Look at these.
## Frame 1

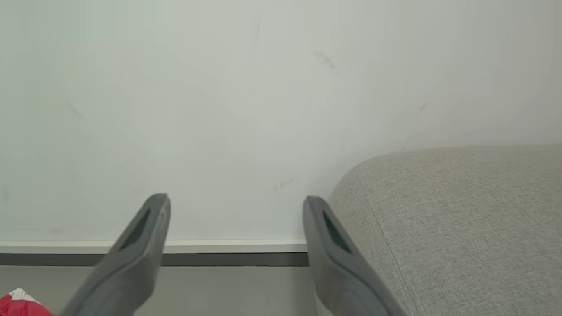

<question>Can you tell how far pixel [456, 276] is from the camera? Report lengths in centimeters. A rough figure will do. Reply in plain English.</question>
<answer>The distance between the lens and pixel [456, 276] is 28 cm.</answer>
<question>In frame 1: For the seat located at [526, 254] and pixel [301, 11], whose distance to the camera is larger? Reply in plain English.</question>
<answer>Between the seat located at [526, 254] and pixel [301, 11], the more distant from the lens is pixel [301, 11].</answer>
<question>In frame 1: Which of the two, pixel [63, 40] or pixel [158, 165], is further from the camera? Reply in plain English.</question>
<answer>As for pixel [63, 40] and pixel [158, 165], the farther away is pixel [158, 165].</answer>
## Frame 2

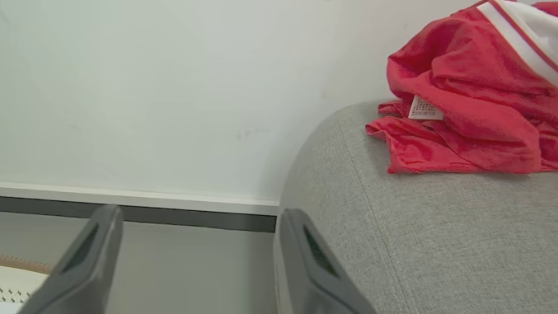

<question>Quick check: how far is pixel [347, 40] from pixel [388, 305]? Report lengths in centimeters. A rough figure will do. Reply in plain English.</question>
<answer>Pixel [347, 40] and pixel [388, 305] are 42 cm apart.</answer>
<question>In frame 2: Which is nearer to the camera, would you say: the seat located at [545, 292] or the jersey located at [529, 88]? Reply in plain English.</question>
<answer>The nearer to the camera, of the seat located at [545, 292] and the jersey located at [529, 88], is the seat.</answer>
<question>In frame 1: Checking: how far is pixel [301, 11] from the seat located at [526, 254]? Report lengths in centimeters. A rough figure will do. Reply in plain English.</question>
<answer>The actual distance between pixel [301, 11] and the seat located at [526, 254] is close to 41 cm.</answer>
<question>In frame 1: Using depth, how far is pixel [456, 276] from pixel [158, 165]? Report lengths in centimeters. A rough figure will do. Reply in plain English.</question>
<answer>A straight line from pixel [456, 276] to pixel [158, 165] would be 51 cm long.</answer>
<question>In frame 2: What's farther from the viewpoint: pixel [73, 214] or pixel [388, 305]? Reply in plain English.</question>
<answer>Between pixel [73, 214] and pixel [388, 305], the greater distance from the camera belongs to pixel [73, 214].</answer>
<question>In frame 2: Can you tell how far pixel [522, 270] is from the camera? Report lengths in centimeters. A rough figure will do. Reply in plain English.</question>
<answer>Pixel [522, 270] sits 26 cm from the camera.</answer>
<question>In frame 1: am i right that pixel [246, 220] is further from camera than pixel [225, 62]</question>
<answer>Yep.</answer>
